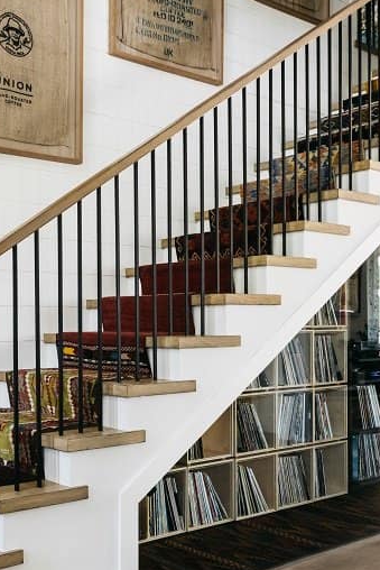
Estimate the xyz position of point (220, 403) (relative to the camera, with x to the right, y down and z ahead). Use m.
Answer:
(0.12, 0.50, 3.25)

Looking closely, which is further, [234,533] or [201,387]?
[234,533]

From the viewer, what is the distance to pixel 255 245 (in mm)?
3980

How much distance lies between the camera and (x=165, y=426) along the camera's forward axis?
9.97 feet

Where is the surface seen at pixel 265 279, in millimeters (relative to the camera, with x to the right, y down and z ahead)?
(329, -20, 3469)

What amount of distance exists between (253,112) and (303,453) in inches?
85.6

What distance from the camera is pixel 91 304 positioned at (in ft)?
13.4

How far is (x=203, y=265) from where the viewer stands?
3.33 metres

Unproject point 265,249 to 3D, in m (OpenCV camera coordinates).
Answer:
(0.36, -0.17, 3.84)

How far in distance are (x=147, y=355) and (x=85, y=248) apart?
988mm

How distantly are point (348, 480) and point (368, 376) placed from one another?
2.14 feet

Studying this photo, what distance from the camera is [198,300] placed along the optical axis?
333 centimetres

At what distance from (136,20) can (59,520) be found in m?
2.89

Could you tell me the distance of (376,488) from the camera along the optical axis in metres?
4.64

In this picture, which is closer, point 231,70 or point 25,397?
point 25,397

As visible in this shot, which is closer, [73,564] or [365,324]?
[73,564]

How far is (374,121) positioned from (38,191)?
2.15 metres

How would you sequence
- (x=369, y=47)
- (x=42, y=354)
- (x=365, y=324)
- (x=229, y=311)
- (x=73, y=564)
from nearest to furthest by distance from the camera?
(x=73, y=564)
(x=229, y=311)
(x=42, y=354)
(x=365, y=324)
(x=369, y=47)

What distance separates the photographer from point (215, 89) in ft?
15.9

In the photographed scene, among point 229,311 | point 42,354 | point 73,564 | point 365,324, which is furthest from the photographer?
point 365,324

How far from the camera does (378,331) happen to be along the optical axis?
4.74 metres

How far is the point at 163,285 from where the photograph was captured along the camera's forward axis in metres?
3.84

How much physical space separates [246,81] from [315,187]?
3.43 ft
